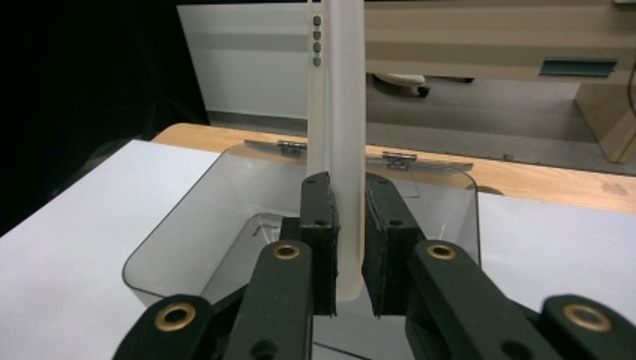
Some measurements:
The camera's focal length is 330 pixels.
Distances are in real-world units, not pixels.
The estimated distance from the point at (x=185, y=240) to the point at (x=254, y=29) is 131.9 centimeters.
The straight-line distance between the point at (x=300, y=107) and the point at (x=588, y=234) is 136.3 centimeters.
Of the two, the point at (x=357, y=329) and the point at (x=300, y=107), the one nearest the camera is the point at (x=357, y=329).
